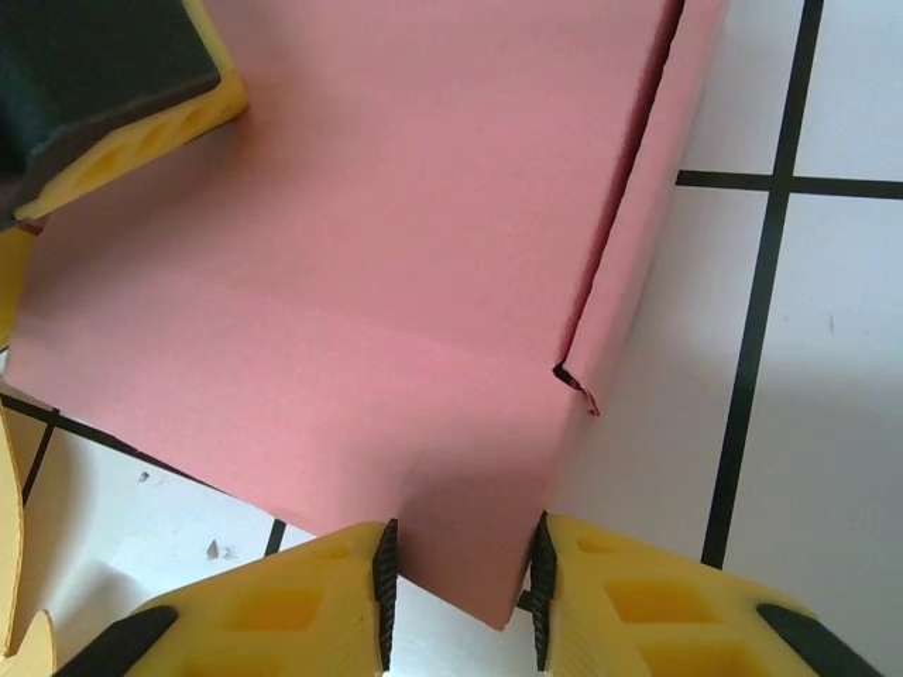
What direction, left or right, puts the gripper in line with the pink box @ column 395, row 240?
=> left
Say whether the arm needs to shift left or right to align with the small tear @ column 572, row 378.
=> right
Looking down the gripper's axis, how far ahead of the tips is the pink box @ column 395, row 240 in centimetres?
=> 4.0
How far is the small tear @ column 572, row 378 from where the picture was taken in centimetres?
=> 9.6
